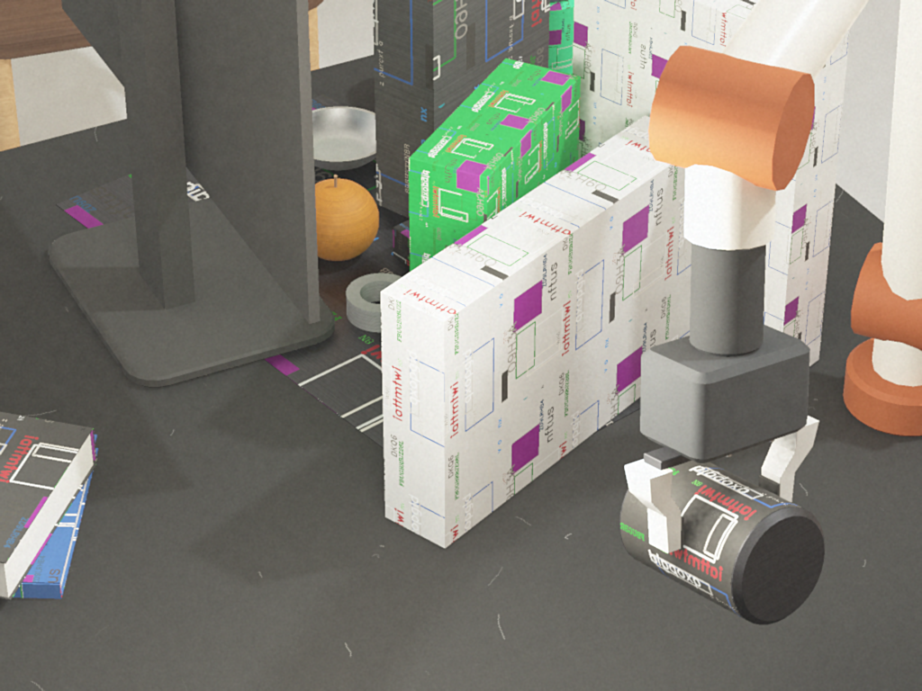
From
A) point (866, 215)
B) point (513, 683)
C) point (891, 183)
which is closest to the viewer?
point (513, 683)

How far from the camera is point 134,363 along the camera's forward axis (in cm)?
202.9

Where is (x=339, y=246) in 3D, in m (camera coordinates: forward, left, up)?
(2.128, 0.095, 0.078)

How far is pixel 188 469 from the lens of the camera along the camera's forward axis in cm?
194.3

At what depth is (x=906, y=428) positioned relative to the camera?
6.446 feet

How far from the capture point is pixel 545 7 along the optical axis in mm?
2203

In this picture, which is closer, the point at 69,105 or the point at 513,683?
the point at 513,683

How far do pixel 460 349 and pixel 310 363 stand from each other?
0.285m

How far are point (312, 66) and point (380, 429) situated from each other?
1442 mm

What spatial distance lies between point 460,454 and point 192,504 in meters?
0.206

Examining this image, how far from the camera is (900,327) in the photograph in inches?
75.97

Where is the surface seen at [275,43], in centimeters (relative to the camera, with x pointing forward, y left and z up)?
(177.4, 12.1, 19.8)

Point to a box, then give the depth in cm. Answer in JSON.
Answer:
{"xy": [529, 334], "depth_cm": 185.0}

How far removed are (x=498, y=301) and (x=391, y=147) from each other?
41.3 cm

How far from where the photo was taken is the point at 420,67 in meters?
2.118

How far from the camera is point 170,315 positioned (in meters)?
2.081

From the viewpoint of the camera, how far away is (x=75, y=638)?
1.795m

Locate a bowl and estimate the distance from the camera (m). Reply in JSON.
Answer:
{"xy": [343, 138], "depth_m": 2.307}

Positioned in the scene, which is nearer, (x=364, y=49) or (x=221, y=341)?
(x=221, y=341)
